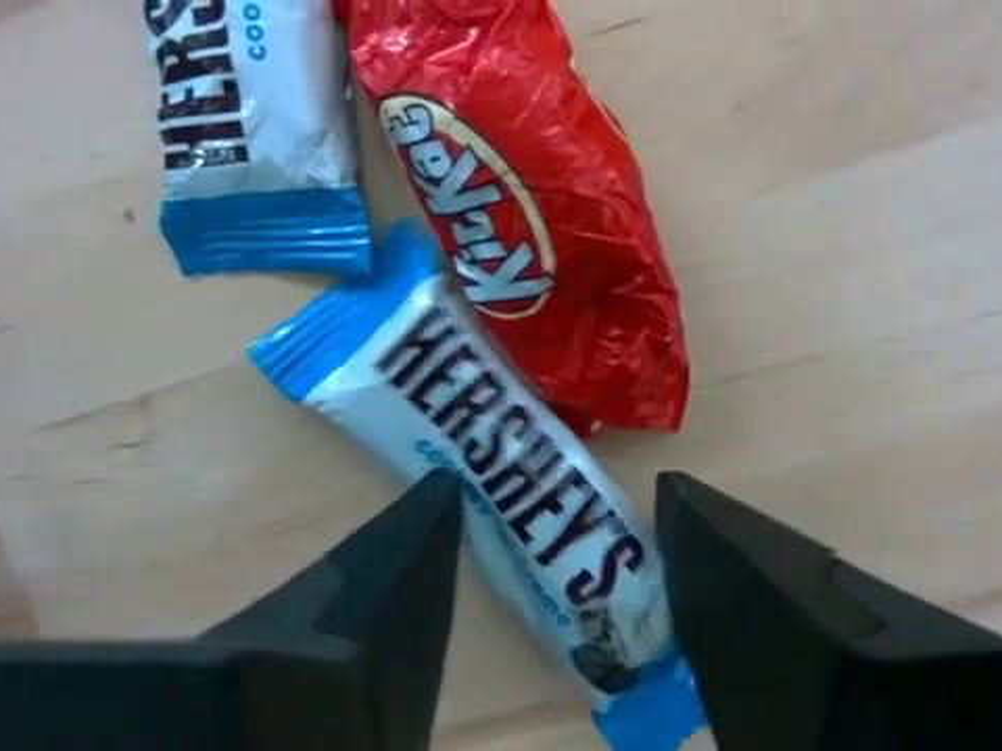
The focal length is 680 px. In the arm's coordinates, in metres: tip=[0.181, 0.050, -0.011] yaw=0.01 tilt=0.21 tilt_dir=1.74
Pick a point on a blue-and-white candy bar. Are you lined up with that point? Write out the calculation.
Blue-and-white candy bar: at (491, 447)
Where the gripper would land: (558, 499)
Offset right in the image ≈ -0.011 m
Offset up in the image ≈ 0.010 m
Image right, in the arm's axes = (cos(yaw), sin(yaw)) = (cos(0.01), sin(0.01)) = (1.000, 0.010)
Image up, in the arm's axes = (-sin(yaw), cos(yaw)) = (-0.010, 1.000)
Move = offset right × image right + offset up × image up = -0.011 × (1.000, 0.010) + 0.010 × (-0.010, 1.000) = (-0.011, 0.010) m
Goal = tip + move = (0.181, 0.050) + (-0.011, 0.010) = (0.170, 0.060) m
Distance to move = √((-0.011)² + 0.010²) = 0.015 m
Lined up (within 0.02 m)? 0.015 < 0.02, so yes
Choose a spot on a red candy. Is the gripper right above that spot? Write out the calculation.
Red candy: at (522, 209)
Where the gripper would land: (558, 499)
Offset right in the image ≈ -0.007 m
Offset up in the image ≈ 0.045 m
Image right, in the arm's axes = (cos(yaw), sin(yaw)) = (cos(0.01), sin(0.01)) = (1.000, 0.010)
Image up, in the arm's axes = (-sin(yaw), cos(yaw)) = (-0.010, 1.000)
Move = offset right × image right + offset up × image up = -0.007 × (1.000, 0.010) + 0.045 × (-0.010, 1.000) = (-0.007, 0.045) m
Goal = tip + move = (0.181, 0.050) + (-0.007, 0.045) = (0.174, 0.095) m
Distance to move = √((-0.007)² + 0.045²) = 0.046 m
Lined up (within 0.02 m)? 0.046 ≥ 0.02, so no
